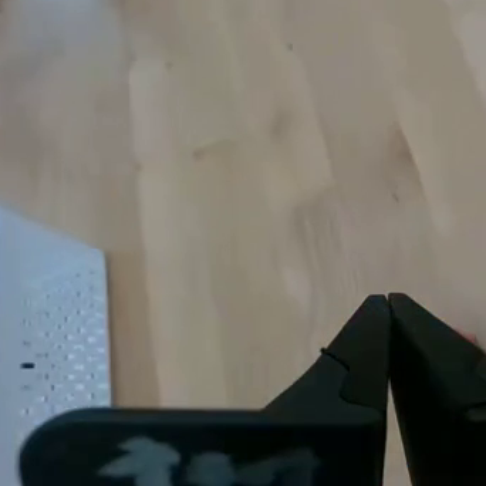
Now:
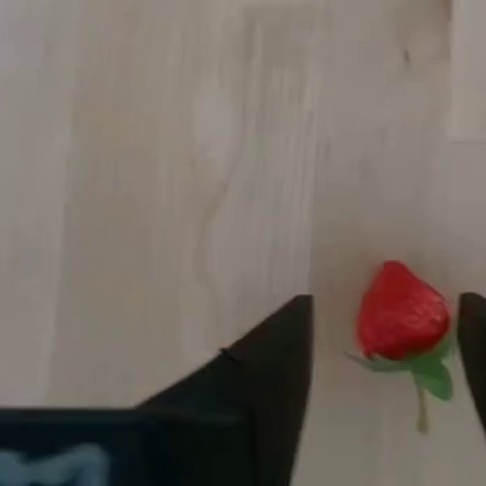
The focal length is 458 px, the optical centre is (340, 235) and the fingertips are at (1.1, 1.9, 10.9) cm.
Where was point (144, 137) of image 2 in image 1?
[257, 303]
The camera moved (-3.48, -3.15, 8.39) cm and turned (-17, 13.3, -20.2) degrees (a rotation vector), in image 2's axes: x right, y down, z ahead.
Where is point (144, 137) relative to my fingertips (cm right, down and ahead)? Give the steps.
Same point in image 1: (257, 303)
Lens distortion: small, but the point shifts too little to triangulate reliably
Depth by eye ≈ 18.4 cm
Right of the camera = (x - centre x) × depth / focal length = (144 - 340) × 18.4 / 458 = -7.9 cm
Down from the camera = (y - centre y) × depth / focal length = (137 - 235) × 18.4 / 458 = -3.9 cm
From the fingertips = (right, down, depth) - fingertips = (-7.9, -3.9, 18.4) - (1.1, 1.9, 10.9) = (-9.0, -5.8, 7.5) cm
Between the fingers? no
